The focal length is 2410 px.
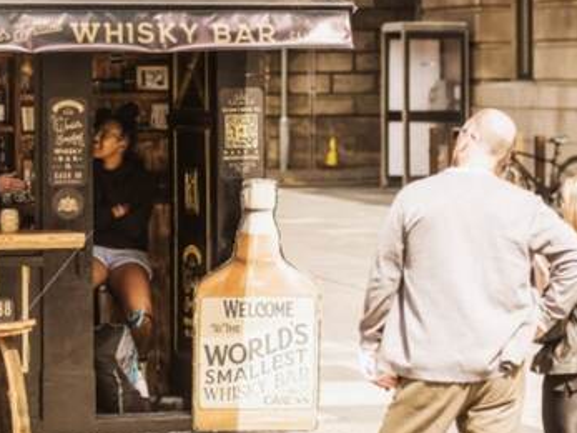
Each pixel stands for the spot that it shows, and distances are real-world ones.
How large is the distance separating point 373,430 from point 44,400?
2154 millimetres

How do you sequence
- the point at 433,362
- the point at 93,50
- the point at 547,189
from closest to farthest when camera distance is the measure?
the point at 433,362
the point at 93,50
the point at 547,189

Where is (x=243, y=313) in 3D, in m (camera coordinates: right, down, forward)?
(-0.21, 0.46, 11.39)

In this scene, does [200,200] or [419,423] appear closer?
[419,423]

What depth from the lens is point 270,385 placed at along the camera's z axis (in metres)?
11.5

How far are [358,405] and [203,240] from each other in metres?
2.07

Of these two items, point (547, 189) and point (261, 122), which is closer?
point (261, 122)

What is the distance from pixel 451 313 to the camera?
25.6 feet

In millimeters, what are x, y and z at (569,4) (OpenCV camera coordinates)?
(3706, -2799, 31918)

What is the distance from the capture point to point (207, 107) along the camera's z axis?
39.0 ft

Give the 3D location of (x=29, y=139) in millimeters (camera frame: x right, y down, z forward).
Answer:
(-1276, -380, 11818)

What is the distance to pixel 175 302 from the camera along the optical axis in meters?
12.5

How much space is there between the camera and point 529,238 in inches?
308

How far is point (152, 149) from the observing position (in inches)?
491

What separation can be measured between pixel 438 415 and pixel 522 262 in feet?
1.88

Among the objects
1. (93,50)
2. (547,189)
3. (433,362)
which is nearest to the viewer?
(433,362)

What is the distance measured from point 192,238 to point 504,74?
22485 millimetres

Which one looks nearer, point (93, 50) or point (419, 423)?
point (419, 423)

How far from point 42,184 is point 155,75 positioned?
1.30 metres

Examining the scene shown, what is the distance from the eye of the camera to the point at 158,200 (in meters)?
12.5

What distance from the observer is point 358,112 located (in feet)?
135

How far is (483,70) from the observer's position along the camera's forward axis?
34.7 metres

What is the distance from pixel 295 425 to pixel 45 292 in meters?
1.36
